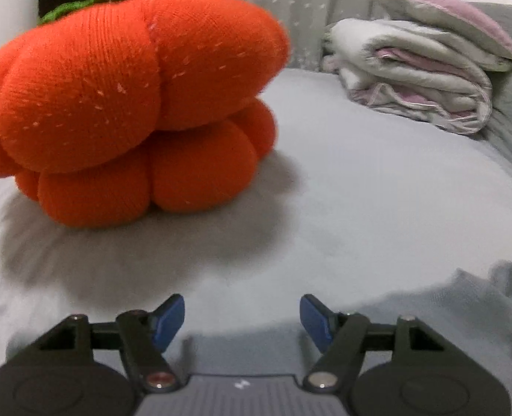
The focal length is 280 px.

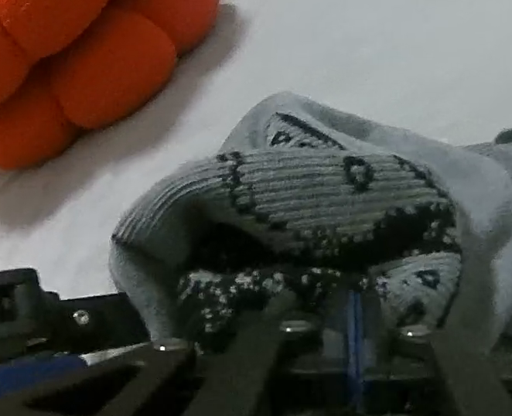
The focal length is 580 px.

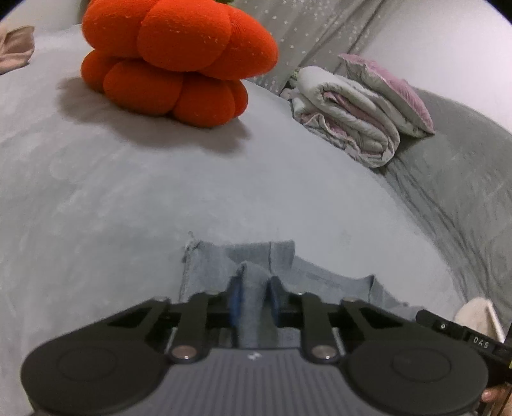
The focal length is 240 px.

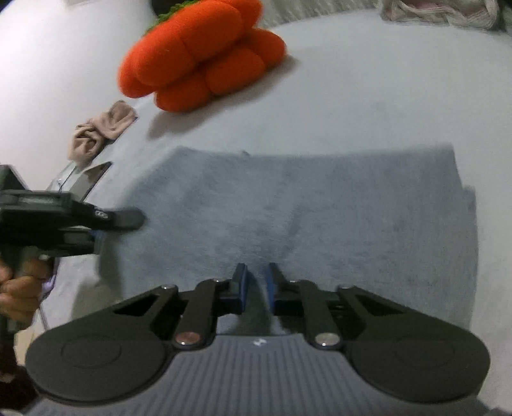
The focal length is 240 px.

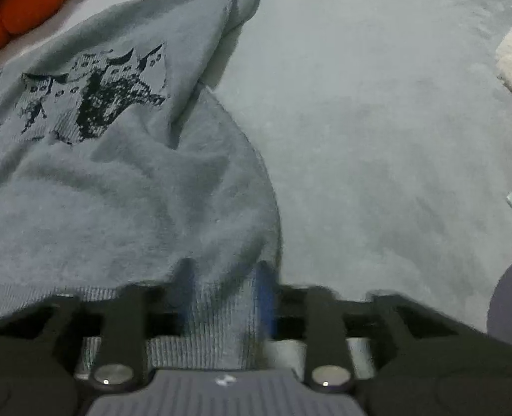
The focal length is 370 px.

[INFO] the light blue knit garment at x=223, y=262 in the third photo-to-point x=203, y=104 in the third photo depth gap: 0.164 m
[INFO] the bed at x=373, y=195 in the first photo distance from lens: 0.325 m
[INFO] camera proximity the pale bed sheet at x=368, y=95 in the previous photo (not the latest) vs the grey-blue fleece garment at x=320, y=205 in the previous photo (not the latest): the grey-blue fleece garment
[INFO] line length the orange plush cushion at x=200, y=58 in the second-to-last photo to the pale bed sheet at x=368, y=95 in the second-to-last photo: 0.316 m
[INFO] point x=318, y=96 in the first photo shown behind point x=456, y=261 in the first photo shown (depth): 0.424 m
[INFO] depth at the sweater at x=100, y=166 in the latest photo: 0.289 m
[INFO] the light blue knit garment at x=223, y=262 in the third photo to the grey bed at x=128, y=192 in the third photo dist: 0.118 m
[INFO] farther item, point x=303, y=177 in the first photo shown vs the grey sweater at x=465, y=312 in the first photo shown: point x=303, y=177 in the first photo shown
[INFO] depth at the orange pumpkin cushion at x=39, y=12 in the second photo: 0.436 m
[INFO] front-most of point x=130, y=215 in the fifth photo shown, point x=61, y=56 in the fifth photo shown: point x=130, y=215 in the fifth photo shown
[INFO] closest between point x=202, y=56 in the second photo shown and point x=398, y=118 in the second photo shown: point x=398, y=118 in the second photo shown
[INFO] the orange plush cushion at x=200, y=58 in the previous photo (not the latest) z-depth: 0.383 m
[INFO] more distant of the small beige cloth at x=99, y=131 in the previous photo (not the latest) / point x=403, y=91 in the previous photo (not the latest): the small beige cloth at x=99, y=131 in the previous photo (not the latest)
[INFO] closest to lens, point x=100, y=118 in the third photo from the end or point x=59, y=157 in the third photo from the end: point x=59, y=157 in the third photo from the end
